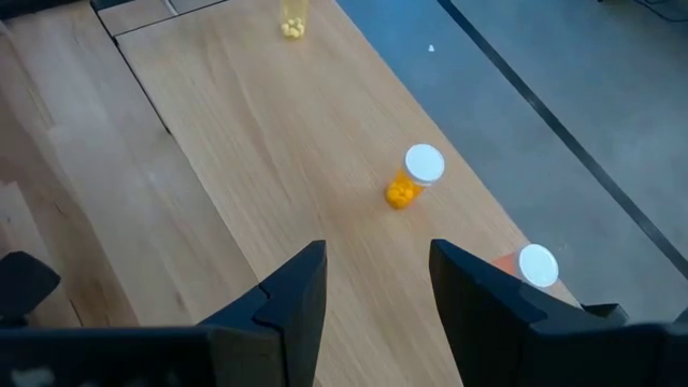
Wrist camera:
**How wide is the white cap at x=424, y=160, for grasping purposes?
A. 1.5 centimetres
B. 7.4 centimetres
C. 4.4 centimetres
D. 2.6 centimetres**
D

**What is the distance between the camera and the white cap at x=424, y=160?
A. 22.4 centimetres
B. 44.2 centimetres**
A

